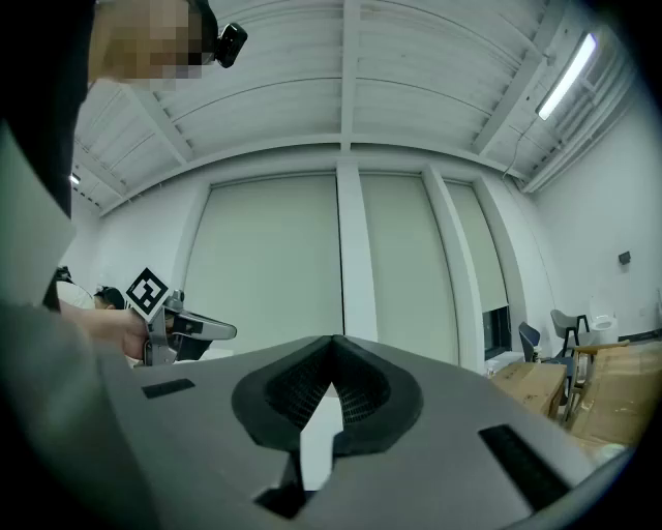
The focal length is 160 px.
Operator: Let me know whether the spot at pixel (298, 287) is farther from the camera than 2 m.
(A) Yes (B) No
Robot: B
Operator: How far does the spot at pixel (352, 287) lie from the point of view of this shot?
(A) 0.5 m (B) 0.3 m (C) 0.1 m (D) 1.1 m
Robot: D
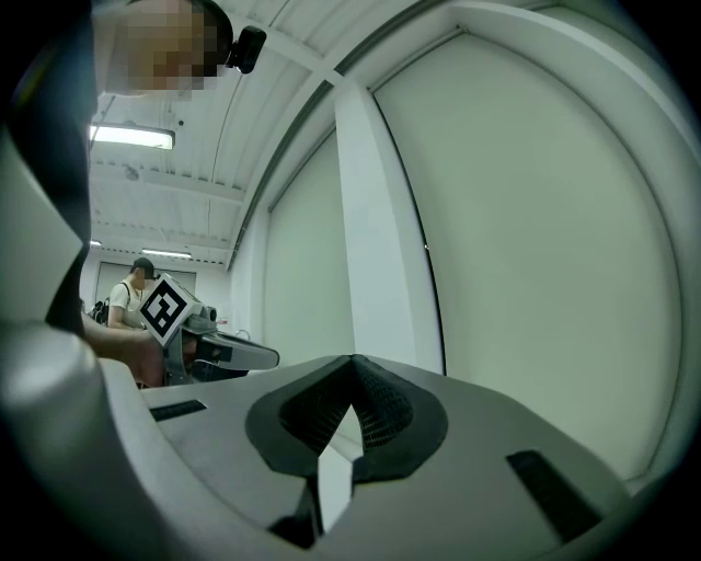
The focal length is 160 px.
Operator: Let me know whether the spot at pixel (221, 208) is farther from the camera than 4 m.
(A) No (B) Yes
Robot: A
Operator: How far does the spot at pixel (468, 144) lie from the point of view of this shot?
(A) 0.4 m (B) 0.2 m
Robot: A
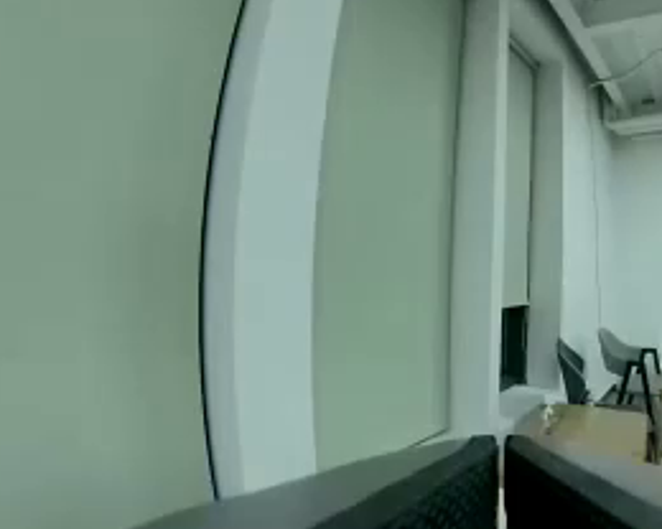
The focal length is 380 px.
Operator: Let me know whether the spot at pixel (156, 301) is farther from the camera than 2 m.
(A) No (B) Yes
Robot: A
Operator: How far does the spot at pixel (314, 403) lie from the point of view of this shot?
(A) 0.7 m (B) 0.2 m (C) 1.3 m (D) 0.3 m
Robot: C
